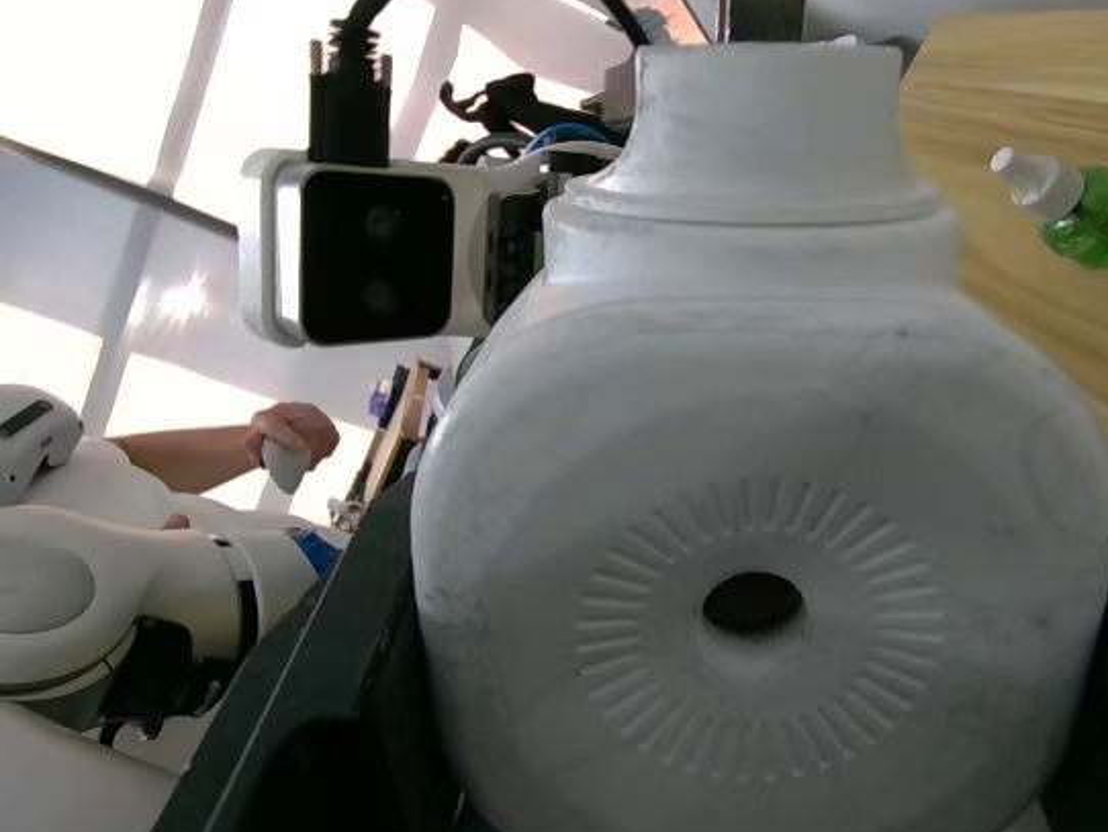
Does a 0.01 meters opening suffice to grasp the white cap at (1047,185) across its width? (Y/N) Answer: N
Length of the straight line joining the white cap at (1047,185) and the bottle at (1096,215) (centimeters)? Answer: 3.1
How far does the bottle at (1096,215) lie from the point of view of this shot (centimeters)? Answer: 35.3
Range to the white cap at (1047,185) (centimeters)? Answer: 34.3
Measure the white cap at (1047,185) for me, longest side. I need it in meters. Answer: 0.041
